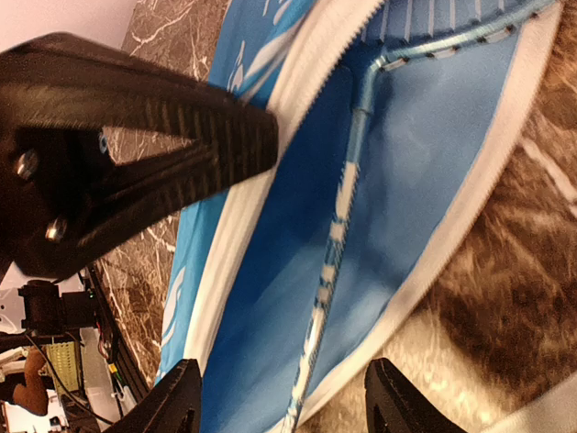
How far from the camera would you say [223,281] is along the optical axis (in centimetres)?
9.5

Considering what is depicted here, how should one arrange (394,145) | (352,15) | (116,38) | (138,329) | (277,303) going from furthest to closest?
(116,38)
(138,329)
(277,303)
(394,145)
(352,15)

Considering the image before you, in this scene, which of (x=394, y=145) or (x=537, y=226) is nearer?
(x=537, y=226)

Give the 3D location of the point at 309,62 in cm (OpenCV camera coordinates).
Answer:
(0.5, -3.5, 6.5)

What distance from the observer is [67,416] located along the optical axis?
2.326 meters

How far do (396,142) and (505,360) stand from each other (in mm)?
95

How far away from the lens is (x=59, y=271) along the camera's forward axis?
75 mm

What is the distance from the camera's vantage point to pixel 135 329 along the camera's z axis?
0.332m

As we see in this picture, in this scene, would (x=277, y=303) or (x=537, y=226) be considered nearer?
(x=537, y=226)

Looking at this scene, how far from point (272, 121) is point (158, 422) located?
79mm

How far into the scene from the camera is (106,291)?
42.0 cm

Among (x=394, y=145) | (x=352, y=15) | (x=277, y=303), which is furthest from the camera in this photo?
(x=277, y=303)

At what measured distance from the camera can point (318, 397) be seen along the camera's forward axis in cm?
14.2

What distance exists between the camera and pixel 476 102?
3.77 inches

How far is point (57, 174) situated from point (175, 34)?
28.7 centimetres

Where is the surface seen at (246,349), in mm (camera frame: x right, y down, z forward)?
(-24, 76, 168)

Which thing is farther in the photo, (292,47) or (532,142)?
(532,142)

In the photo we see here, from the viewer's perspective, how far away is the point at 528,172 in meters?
0.087

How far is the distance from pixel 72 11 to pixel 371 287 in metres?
0.641

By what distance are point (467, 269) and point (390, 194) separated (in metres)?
0.042

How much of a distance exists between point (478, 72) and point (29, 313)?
53.4cm

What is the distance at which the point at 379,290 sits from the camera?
12.5 centimetres

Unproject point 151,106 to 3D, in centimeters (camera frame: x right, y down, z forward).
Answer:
(-2.9, -2.4, 6.1)
